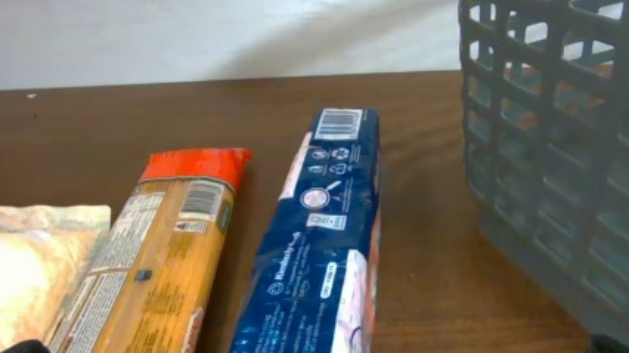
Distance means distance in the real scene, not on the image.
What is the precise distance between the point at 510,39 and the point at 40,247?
32.2 centimetres

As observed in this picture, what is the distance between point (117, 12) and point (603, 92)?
57.6 cm

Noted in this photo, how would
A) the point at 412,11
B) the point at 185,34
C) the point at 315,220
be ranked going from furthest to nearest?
1. the point at 185,34
2. the point at 412,11
3. the point at 315,220

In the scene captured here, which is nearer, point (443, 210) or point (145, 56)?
point (443, 210)

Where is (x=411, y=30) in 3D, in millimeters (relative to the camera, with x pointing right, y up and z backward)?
(117, 176, -581)

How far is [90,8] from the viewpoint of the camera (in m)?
0.609

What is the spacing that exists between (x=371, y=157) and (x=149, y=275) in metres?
0.164

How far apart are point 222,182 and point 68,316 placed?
5.92 inches

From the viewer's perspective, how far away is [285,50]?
0.613 meters

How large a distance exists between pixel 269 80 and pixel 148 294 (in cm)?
38.4

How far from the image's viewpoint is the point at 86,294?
0.302 metres

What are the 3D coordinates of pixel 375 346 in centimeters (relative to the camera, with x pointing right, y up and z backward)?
(3.7, -10.2, -28.2)

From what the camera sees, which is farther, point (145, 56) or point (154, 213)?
point (145, 56)

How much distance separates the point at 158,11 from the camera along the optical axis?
602 mm

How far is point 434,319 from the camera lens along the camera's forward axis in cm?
29.2

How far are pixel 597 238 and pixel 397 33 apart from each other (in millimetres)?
401

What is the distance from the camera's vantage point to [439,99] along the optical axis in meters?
0.536

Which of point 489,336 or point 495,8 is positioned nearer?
point 495,8

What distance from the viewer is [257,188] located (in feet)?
1.408

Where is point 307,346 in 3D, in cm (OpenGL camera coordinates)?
(-0.3, -7.2, -20.1)

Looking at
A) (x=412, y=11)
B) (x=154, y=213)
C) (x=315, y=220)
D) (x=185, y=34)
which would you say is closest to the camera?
(x=315, y=220)

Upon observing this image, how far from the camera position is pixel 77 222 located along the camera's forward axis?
385 mm

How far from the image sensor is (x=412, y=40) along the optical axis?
588mm
